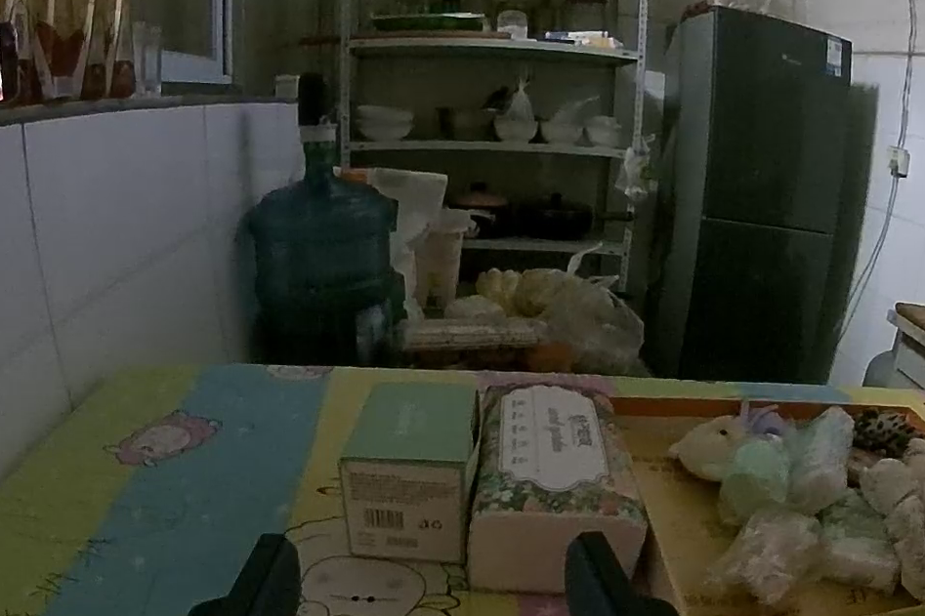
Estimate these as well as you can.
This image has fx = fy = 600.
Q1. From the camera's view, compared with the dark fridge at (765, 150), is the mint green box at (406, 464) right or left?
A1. left

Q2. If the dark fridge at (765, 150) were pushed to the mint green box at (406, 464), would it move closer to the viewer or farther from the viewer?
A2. closer

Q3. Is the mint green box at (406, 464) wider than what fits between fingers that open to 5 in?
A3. No

